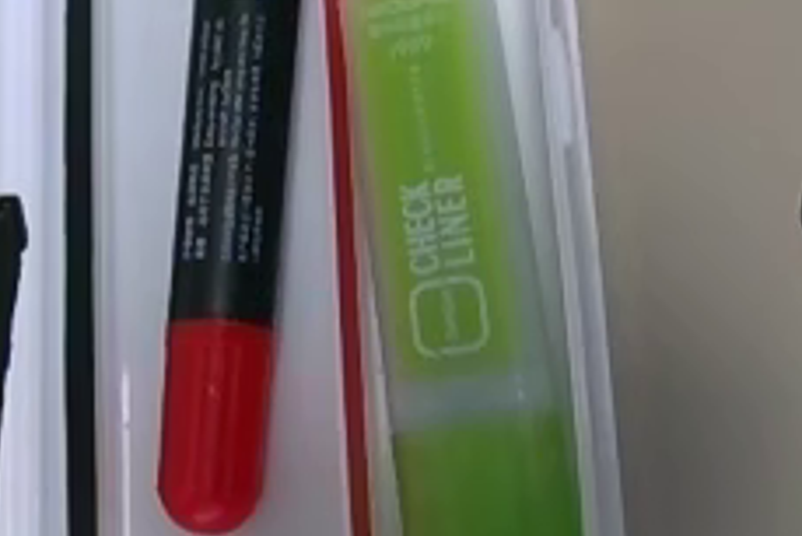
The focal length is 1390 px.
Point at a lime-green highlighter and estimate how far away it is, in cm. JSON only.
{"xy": [478, 408], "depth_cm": 21.3}
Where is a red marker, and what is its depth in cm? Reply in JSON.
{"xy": [222, 345], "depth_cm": 22.0}
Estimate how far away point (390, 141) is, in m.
0.224
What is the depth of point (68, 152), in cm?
24.4
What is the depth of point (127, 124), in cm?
24.6
